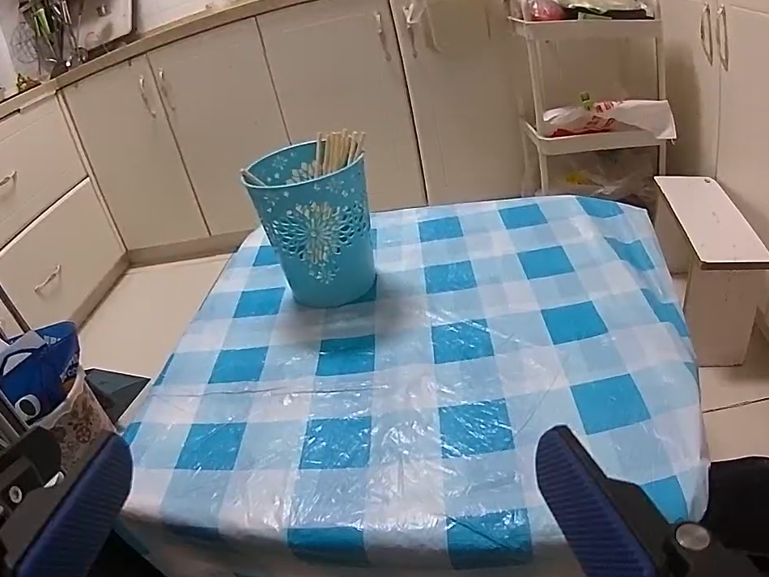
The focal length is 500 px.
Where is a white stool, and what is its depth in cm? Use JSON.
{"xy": [711, 243], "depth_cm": 76.8}
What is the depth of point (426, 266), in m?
0.615
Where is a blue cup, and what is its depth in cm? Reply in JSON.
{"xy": [315, 221], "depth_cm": 52.1}
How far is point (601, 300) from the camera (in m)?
0.478
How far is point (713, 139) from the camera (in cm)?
93.6
